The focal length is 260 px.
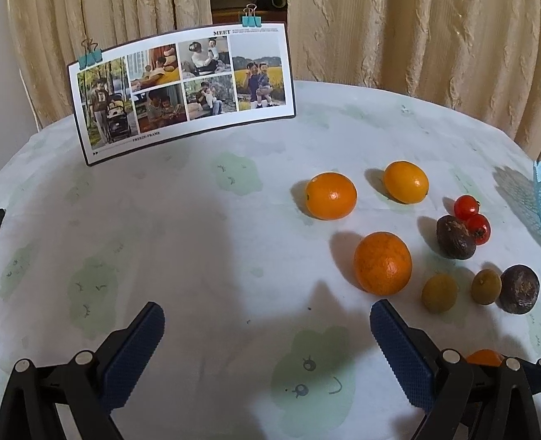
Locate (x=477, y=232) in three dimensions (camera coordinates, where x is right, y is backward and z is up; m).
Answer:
(0.181, -0.169, -0.009)

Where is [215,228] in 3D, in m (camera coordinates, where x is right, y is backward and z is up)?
(-0.042, -0.192, -0.007)

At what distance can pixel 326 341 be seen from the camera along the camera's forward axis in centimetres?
13.1

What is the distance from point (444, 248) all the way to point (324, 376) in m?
0.135

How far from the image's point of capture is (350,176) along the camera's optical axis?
243 mm

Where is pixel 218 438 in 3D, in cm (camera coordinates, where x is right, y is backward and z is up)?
(-2.6, -9.1, -10.9)

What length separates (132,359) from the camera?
0.072 metres

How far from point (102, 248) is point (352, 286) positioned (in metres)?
0.194

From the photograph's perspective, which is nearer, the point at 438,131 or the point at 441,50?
the point at 438,131

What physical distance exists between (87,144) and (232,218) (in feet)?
0.764

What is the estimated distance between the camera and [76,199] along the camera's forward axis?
0.220 m

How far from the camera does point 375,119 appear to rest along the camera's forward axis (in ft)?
1.154

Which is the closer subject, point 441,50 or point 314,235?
point 314,235

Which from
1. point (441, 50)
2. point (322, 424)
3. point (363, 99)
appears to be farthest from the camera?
point (441, 50)

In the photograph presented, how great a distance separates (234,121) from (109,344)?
303 millimetres

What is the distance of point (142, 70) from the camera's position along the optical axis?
0.245 metres

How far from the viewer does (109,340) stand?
7.1cm

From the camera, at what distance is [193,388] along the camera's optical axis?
0.110 meters

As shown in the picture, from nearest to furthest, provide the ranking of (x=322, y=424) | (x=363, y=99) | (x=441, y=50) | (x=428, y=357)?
(x=428, y=357)
(x=322, y=424)
(x=363, y=99)
(x=441, y=50)

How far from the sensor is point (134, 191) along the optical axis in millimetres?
227

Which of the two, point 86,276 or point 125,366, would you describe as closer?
point 125,366

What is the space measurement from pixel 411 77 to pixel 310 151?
498 mm

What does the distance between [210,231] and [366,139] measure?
23.2 cm
